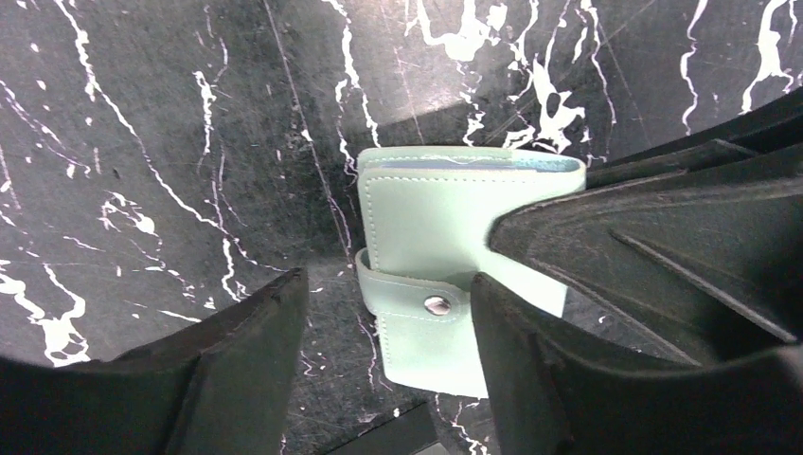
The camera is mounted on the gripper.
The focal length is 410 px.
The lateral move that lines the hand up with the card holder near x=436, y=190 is 0.016 m to the right.
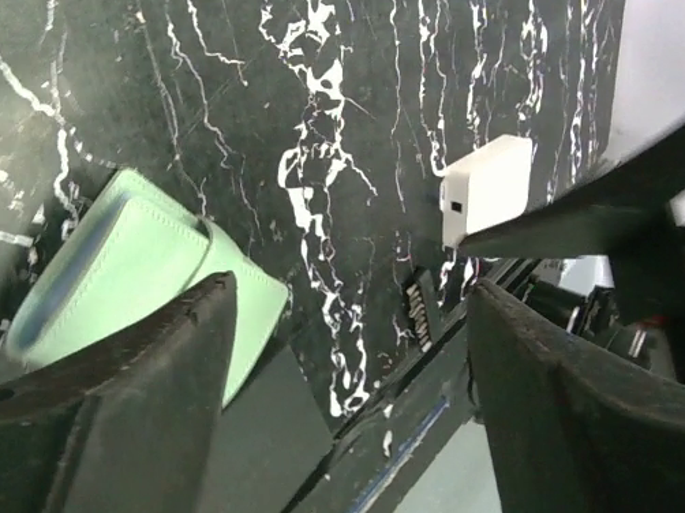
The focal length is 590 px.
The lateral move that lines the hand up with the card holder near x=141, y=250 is 0.078 m to the left.
